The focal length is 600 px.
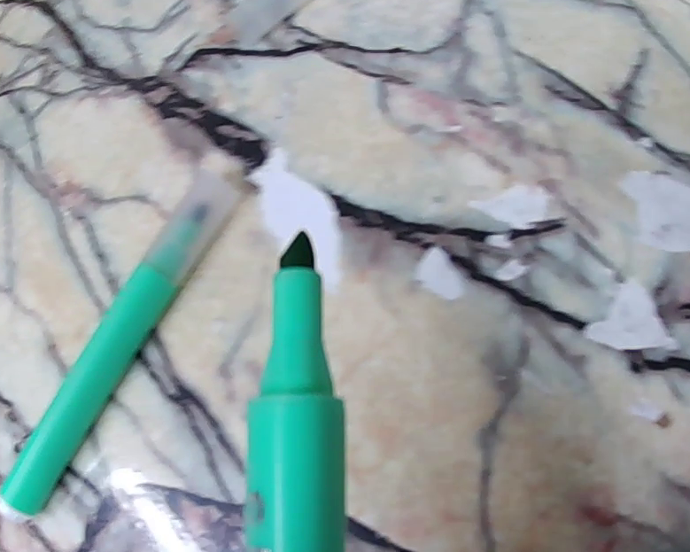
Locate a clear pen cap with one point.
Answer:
(200, 215)

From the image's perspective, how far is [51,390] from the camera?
0.184 metres

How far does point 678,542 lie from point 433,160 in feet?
0.428

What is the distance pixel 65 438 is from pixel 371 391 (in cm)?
9.6

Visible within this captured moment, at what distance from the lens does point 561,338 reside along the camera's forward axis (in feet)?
0.494

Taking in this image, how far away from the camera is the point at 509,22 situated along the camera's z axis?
0.186 m

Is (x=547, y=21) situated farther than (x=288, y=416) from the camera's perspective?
Yes

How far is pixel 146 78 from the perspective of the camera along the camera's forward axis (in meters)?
0.218

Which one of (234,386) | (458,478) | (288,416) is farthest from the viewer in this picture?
(234,386)

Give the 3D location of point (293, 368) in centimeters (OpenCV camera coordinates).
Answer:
(-0.7, 1.3, 8.1)

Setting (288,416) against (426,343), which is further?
(426,343)

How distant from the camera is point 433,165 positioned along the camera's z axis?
0.175m

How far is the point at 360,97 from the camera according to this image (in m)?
0.190

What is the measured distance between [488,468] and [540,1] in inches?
6.13

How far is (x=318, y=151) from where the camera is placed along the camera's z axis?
18.7 centimetres

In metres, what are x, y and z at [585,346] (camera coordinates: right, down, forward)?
(0.064, 0.018, 0.148)

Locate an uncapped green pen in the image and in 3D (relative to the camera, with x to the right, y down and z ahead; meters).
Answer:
[290,408], at (-0.007, 0.017, 0.077)

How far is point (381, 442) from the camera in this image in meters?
0.154

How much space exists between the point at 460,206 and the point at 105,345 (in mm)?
113
